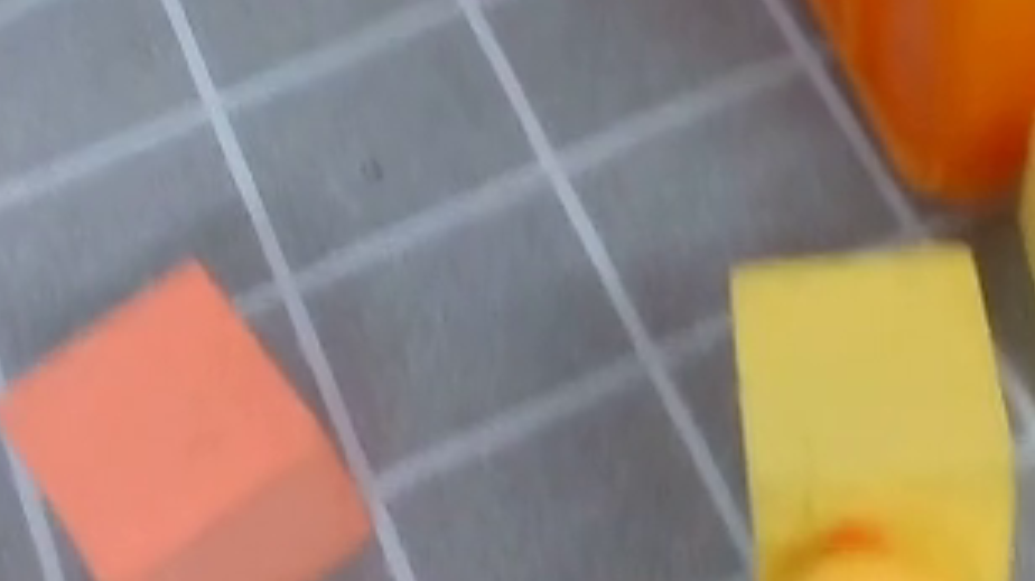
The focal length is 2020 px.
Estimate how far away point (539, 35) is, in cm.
38.9
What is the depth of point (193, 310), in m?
0.315
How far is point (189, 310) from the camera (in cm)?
31.5
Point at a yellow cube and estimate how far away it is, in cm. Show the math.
Position in the image: (868, 364)
Edges: (859, 257), (887, 544)
Apparent size = √((887 − 859)² + (544 − 257)²) = 288 px
True size ≈ 4.4 cm
Depth = focal length × true size ÷ apparent size = 2020 × 4.4 ÷ 288 = 30.9 cm
